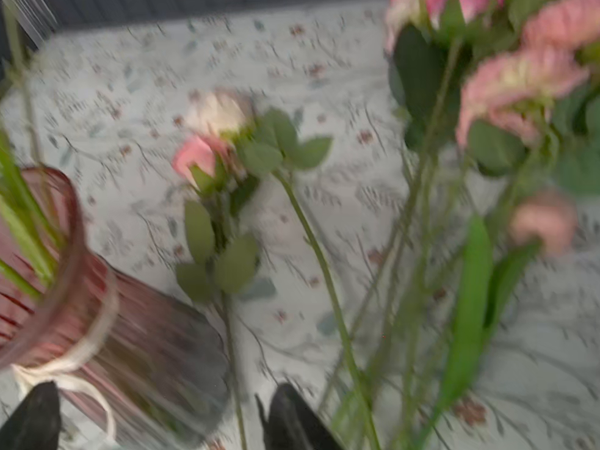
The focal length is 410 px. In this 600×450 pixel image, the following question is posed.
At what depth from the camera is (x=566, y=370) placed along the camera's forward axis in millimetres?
317

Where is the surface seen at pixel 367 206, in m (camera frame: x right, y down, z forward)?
(0.051, -0.017, 0.386)

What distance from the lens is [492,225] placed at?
33.1 cm

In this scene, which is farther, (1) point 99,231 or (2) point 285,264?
(1) point 99,231

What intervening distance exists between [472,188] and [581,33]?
116 millimetres

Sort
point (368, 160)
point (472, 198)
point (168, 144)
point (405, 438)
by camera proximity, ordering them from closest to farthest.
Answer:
1. point (405, 438)
2. point (472, 198)
3. point (368, 160)
4. point (168, 144)

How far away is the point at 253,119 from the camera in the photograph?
425mm

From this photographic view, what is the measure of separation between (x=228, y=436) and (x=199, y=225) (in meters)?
0.159

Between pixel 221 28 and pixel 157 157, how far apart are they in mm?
215

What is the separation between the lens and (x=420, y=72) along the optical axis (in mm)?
347

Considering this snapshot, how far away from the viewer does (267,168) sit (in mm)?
399

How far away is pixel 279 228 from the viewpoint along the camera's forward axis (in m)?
0.389

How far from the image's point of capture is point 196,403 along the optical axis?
27.8 centimetres

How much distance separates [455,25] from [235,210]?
225mm

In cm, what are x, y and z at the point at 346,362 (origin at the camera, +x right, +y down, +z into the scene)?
(2.7, 9.0, 33.0)

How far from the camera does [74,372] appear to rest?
183mm

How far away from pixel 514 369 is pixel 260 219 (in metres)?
0.197

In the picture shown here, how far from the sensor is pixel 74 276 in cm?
15.3

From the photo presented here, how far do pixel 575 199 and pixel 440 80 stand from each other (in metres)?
0.116

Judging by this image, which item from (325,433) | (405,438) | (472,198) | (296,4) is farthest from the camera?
(296,4)

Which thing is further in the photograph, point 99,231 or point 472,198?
point 99,231

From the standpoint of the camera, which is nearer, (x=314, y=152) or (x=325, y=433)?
(x=325, y=433)

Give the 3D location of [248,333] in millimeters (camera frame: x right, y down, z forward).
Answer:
(-44, 82, 348)
